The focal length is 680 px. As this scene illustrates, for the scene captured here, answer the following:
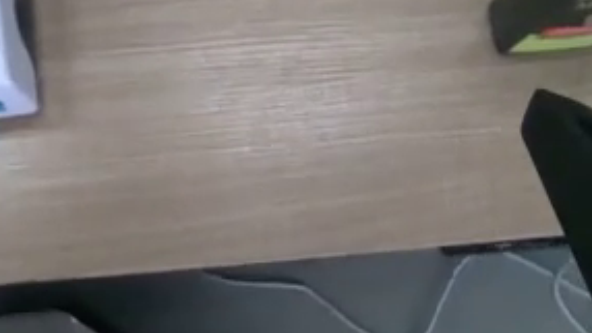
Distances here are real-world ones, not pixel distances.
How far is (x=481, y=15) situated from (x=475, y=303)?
823mm

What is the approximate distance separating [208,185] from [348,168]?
0.084m

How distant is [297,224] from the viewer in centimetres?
40.2

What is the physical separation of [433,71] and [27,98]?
0.796 feet

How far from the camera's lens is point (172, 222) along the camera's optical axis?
39.5 centimetres

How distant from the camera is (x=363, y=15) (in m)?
0.425

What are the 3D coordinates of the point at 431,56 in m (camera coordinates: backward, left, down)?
(-0.425, -0.081, -0.068)

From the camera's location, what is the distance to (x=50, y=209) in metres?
0.389

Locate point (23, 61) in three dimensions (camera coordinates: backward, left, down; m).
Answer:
(-0.372, 0.157, -0.061)

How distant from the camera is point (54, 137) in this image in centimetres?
39.6

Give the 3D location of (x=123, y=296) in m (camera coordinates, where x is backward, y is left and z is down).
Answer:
(-1.108, 0.289, 0.218)

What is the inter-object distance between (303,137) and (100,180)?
125 millimetres

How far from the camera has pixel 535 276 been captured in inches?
46.56

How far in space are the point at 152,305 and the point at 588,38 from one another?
86.6cm

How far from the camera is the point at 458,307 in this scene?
1.166 meters

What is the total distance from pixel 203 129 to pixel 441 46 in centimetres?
15.4

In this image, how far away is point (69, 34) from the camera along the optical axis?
40.7 centimetres

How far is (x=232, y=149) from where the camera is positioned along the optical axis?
0.405 m
